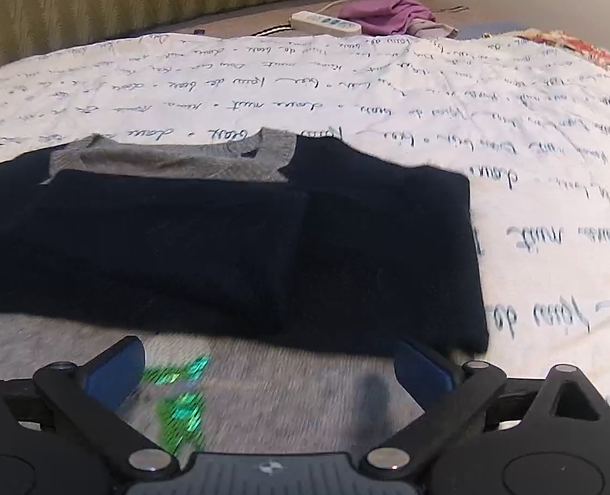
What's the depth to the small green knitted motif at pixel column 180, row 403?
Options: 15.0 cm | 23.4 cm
15.0 cm
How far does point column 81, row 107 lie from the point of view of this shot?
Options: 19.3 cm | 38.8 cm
38.8 cm
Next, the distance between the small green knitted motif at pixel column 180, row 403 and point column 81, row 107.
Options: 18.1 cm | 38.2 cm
38.2 cm
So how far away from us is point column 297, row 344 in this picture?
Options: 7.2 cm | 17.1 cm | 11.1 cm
17.1 cm
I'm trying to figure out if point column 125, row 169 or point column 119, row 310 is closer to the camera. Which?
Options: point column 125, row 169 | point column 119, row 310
point column 119, row 310
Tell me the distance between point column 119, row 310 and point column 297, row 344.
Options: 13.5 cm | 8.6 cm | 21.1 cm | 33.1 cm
8.6 cm
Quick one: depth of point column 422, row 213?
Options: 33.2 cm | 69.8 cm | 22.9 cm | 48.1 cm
22.9 cm
